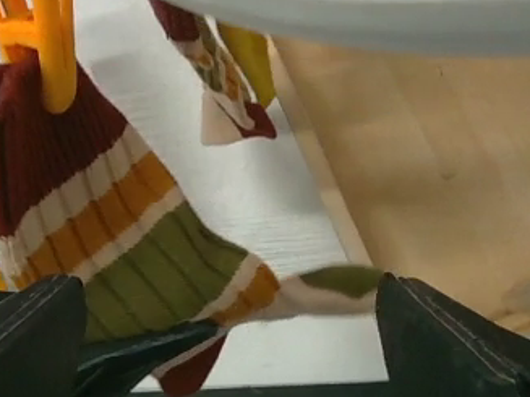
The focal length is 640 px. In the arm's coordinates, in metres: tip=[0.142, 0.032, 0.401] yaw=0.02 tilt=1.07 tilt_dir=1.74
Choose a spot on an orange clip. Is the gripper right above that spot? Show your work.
Orange clip: pixel (20, 28)
Spot straight below the gripper: (283, 295)
Error right in the picture ≈ -0.049 m
Error up in the picture ≈ 0.062 m
Picture right, in the arm's axes = (cos(yaw), sin(yaw)) = (cos(0.02), sin(0.02)) = (1.000, 0.020)
Picture up, in the arm's axes = (-sin(yaw), cos(yaw)) = (-0.020, 1.000)
Move = error right × picture right + error up × picture up = -0.049 × (1.000, 0.020) + 0.062 × (-0.020, 1.000) = (-0.050, 0.061) m
Goal = tip + move = (0.142, 0.032) + (-0.050, 0.061) = (0.092, 0.093) m
Length of the move = √((-0.050)² + 0.061²) = 0.079 m
Lined up (within 0.02 m)? 0.079 ≥ 0.02, so no
